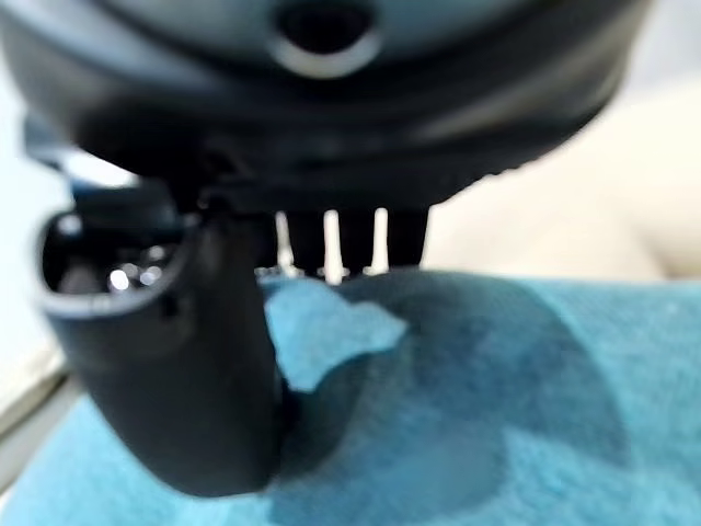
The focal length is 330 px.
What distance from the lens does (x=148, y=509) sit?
0.269 feet

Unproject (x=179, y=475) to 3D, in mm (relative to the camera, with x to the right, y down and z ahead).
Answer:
(-35, 42, 68)

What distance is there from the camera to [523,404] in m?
0.082

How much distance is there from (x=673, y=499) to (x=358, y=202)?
8.7 cm

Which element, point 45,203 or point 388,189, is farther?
point 45,203

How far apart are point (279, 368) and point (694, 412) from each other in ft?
0.306

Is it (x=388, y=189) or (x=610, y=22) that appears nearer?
(x=610, y=22)

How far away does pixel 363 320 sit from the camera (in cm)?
9.7

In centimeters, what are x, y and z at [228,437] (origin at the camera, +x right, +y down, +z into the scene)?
(-2.5, 3.3, 6.7)

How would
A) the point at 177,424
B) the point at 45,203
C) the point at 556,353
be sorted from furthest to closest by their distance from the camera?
the point at 45,203, the point at 556,353, the point at 177,424

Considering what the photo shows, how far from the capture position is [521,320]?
0.300 feet

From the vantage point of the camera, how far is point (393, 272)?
11.1 centimetres

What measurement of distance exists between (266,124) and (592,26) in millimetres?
45

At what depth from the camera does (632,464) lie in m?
0.068

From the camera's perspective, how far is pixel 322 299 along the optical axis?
0.104 m

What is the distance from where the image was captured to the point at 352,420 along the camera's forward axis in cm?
8.3

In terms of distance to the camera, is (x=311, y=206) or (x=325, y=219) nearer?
(x=311, y=206)

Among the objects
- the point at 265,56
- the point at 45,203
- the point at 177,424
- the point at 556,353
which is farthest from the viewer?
the point at 45,203

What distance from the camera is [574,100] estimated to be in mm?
54

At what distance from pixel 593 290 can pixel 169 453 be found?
11.4 centimetres

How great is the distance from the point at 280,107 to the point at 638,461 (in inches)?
3.78

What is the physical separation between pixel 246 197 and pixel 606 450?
0.302 feet

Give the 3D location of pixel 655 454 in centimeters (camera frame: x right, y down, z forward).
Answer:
(6.4, 3.8, 6.8)
